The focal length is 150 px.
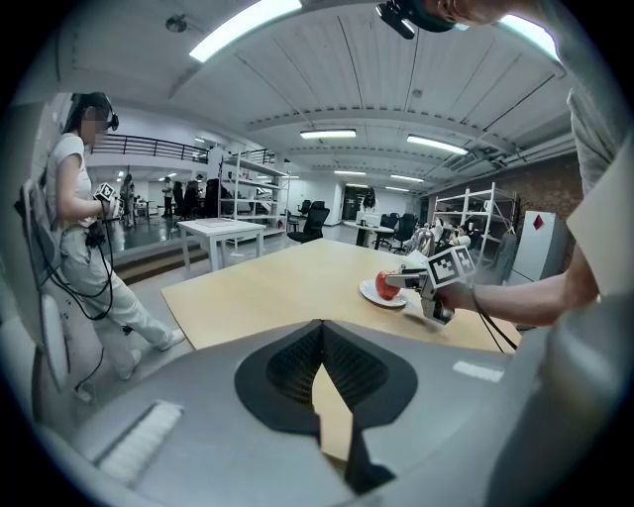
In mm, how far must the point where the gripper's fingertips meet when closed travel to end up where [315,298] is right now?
293

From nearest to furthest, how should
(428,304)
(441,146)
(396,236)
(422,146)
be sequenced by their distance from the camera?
(428,304), (441,146), (422,146), (396,236)

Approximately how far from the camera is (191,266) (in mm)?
1858

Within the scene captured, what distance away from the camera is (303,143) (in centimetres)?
380.3

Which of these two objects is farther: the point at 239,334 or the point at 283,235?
the point at 283,235

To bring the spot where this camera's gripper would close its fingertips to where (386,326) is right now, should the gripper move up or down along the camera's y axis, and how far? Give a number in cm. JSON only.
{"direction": "down", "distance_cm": 12.3}

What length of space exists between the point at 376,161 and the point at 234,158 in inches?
166.86

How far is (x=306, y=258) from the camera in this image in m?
0.670

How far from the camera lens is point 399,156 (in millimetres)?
3506

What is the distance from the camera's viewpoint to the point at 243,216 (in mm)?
3064

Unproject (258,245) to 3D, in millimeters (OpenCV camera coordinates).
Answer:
(-600, -43, 1398)

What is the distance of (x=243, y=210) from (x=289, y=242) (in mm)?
1501

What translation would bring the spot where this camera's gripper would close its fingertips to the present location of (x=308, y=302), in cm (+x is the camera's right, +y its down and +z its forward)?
(-3.6, 8.3, 26.1)

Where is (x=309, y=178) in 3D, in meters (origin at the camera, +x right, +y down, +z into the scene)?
(-0.381, -2.718, 5.408)

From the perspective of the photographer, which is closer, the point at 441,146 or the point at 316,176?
the point at 441,146

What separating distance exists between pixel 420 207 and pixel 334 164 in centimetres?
359.8

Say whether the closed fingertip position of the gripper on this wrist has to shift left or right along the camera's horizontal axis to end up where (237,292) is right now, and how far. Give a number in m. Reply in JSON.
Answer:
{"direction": "left", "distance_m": 0.228}

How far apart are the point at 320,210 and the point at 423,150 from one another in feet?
10.443

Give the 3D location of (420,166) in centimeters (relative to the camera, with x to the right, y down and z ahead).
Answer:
(330.8, -271.5, 398.8)

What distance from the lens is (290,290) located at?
16.31 inches

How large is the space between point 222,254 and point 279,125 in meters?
2.799

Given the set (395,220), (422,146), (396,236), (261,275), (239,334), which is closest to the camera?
(239,334)

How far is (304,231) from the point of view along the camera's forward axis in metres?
2.858

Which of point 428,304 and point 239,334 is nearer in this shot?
point 239,334

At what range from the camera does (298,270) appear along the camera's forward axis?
543 mm

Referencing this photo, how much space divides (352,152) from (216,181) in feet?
12.181

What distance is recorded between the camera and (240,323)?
266 millimetres
